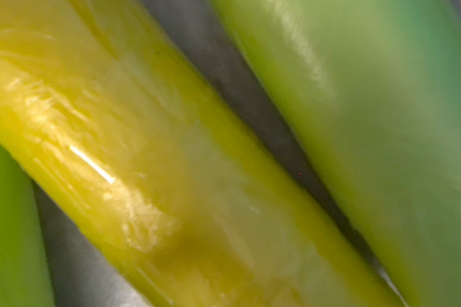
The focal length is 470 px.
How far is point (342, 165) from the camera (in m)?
0.113
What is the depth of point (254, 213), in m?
0.111
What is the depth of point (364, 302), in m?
0.115
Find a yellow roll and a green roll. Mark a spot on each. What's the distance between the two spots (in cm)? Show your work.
Yellow roll: at (59, 66), depth ≈ 10.7 cm
Green roll: at (378, 78), depth ≈ 10.5 cm
Offset in the image plane ≈ 7.3 cm
Depth offset = 10.7 − 10.5 = 0.2 cm
Distance = √(offset in the image plane² + depth offset²) = √(7.3² + 0.2²) = 7.3 cm
